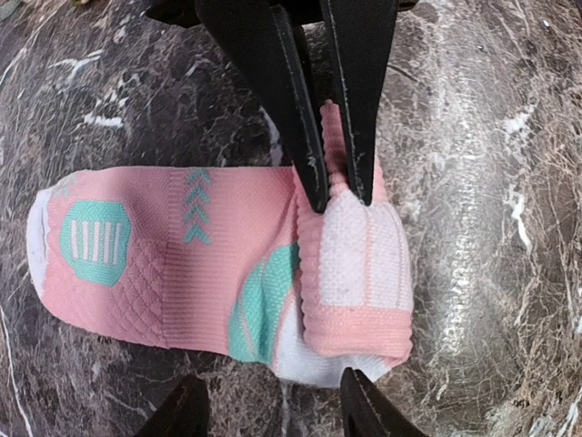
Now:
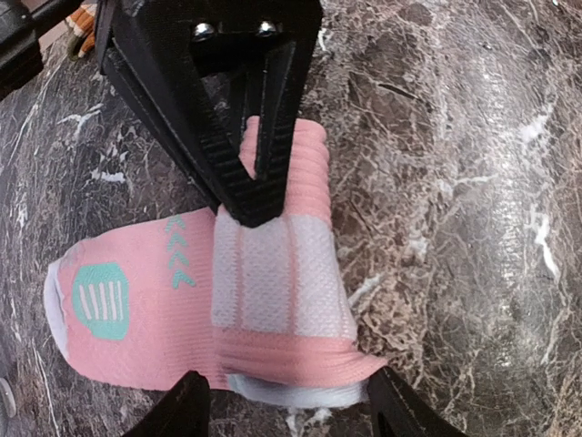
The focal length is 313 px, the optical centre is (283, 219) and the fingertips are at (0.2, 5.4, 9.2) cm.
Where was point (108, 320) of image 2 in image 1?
[98, 263]
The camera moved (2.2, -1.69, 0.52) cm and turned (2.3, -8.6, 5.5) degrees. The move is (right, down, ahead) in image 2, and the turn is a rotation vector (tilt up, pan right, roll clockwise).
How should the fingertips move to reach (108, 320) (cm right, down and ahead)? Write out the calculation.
Match in image 1: (98, 263)
Lens distortion: large, but it has little effect on this depth
Without the rotation = (98, 263) rotated by (-2.3, 8.6, -5.5) degrees = (161, 287)
Parallax in x = 161 − 108 = 53 px
Pixels from centre = 161 − 283 = -122 px
Depth = (focal length × move right − pixels from centre × move ahead) ÷ parallax = (313 × 2.2 − (-122) × 0.52) ÷ 53 = (688.6 − (-63.44)) ÷ 53 = 752.04 ÷ 53 = 14.2 cm
Right of the camera ≈ -9.3 cm
Down from the camera ≈ 5.3 cm
From the fingertips = (right, down, depth) − fingertips = (-9.3, 5.3, 14.2) − (0.2, 5.4, 9.2) = (-9.5, -0.1, 5.0) cm
If I closed now, would that point be between the fingertips? no
